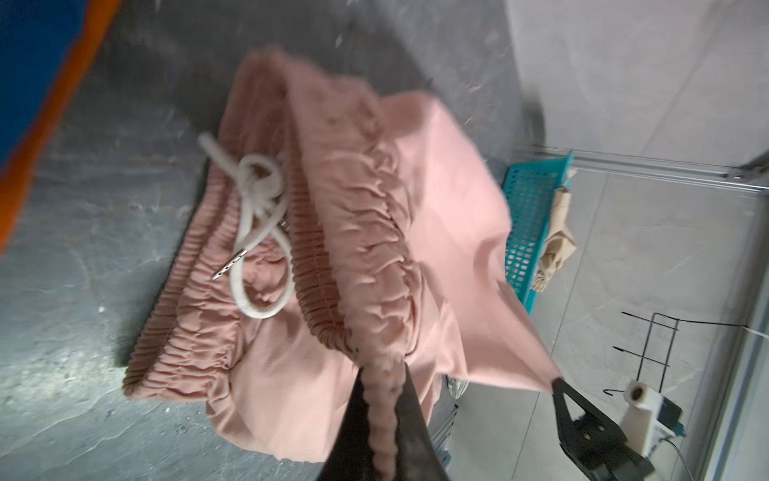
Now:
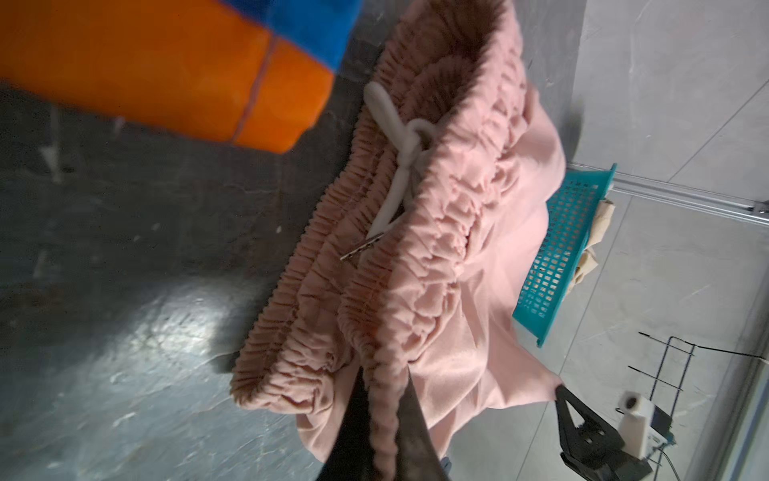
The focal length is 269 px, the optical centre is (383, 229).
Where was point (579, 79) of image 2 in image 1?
[526, 70]
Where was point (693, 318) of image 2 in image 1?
[676, 292]
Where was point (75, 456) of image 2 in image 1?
out of view
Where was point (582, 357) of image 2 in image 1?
[570, 341]
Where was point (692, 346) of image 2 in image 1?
[676, 321]
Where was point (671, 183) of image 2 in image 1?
[644, 157]
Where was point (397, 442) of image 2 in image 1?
on the gripper
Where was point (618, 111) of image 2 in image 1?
[572, 95]
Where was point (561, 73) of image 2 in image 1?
[491, 73]
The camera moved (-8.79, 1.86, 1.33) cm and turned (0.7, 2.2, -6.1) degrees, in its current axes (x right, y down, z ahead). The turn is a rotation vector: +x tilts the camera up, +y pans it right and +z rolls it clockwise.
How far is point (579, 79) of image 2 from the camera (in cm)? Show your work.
Match in image 1: (526, 70)
Lens distortion: small, but non-square pixels can throw off triangulation
Depth by eye ≈ 48.7 cm
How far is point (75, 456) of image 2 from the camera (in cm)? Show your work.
Match in image 1: out of view, so can't triangulate
Depth by eye ≈ 7.0 cm
